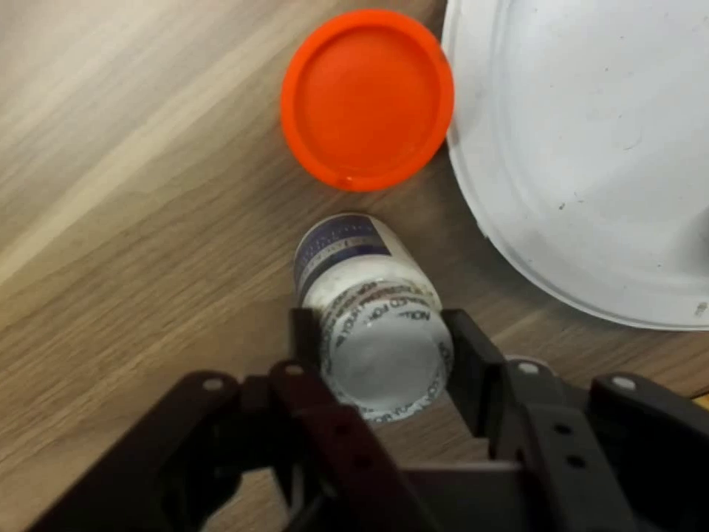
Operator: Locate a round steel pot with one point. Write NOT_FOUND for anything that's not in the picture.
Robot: NOT_FOUND
